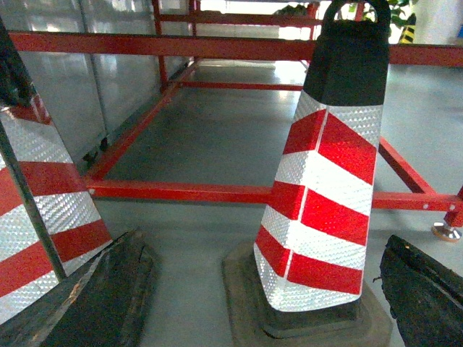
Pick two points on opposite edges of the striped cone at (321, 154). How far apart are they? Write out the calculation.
True span ≈ 15.7 cm
Edge pixels: (284, 150), (375, 160)
Apparent span = √((375 − 284)² + (160 − 150)²) = 92 px
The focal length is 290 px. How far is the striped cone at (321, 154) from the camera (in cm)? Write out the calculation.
Distance from the camera = focal length × true span ÷ apparent span = 290 × 15.7 ÷ 92 = 49.5 cm
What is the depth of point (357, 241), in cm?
55.1
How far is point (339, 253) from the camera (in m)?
0.555
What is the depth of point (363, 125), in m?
0.450
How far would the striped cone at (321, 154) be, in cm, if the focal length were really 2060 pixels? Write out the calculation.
Distance from the camera = focal length × true span ÷ apparent span = 2060 × 15.7 ÷ 92 = 351.5 cm
